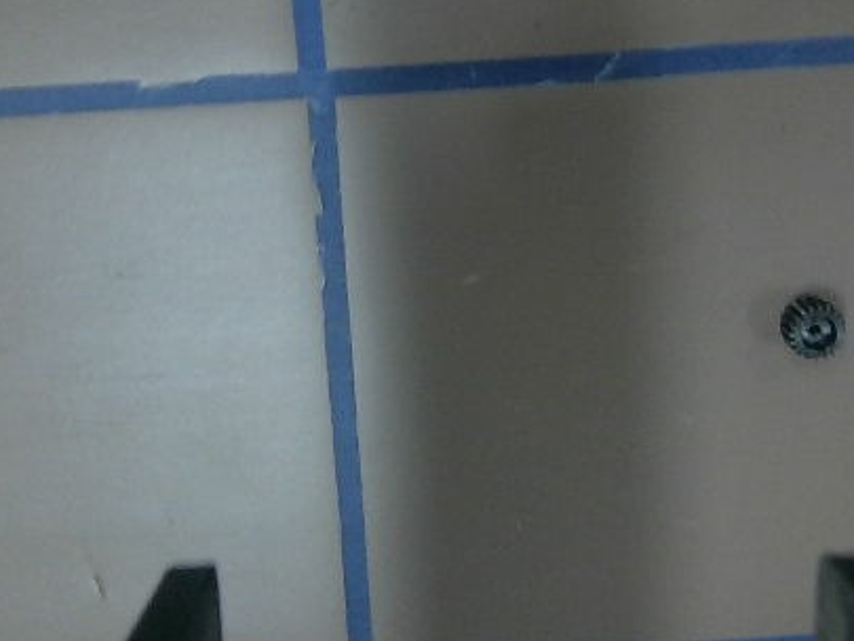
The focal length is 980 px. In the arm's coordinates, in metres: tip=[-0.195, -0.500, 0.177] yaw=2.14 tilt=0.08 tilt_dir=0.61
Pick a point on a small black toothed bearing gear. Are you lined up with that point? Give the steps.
Small black toothed bearing gear: pixel (812, 321)
Spot straight below the gripper: (470, 274)
Gap right in the picture ~ 0.127 m
Gap up in the picture ~ -0.019 m
Picture right, in the arm's axes = (cos(yaw), sin(yaw)) = (cos(2.14), sin(2.14)) = (-0.539, 0.842)
Picture up, in the arm's axes = (-sin(yaw), cos(yaw)) = (-0.842, -0.539)
Move = gap right * picture right + gap up * picture up = 0.127 * (-0.539, 0.842) + (-0.019) * (-0.842, -0.539) = (-0.052, 0.117) m
New position = tip + move = (-0.195, -0.500) + (-0.052, 0.117) = (-0.247, -0.383) m
Length of the move = sqrt((-0.052)**2 + 0.117**2) = 0.128 m
Lined up (within 0.02 m)? 0.128 >= 0.02, so no
